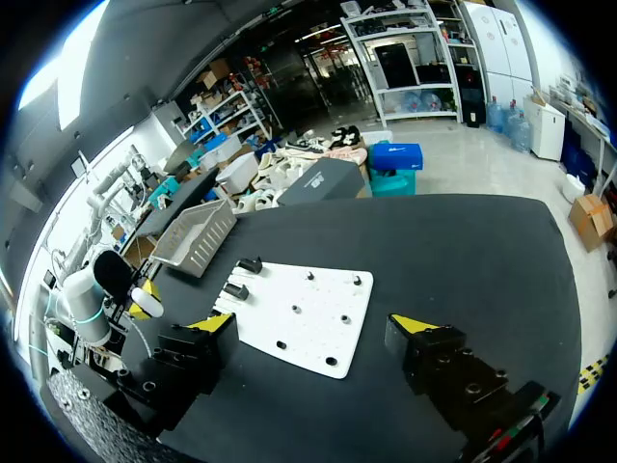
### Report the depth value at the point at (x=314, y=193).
About 76 centimetres

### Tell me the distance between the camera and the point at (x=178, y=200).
About 134 centimetres

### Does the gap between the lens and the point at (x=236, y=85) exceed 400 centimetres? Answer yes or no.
No

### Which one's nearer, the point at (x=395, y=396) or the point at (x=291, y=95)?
The point at (x=395, y=396)

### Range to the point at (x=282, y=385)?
About 23 centimetres

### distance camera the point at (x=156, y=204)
About 172 centimetres

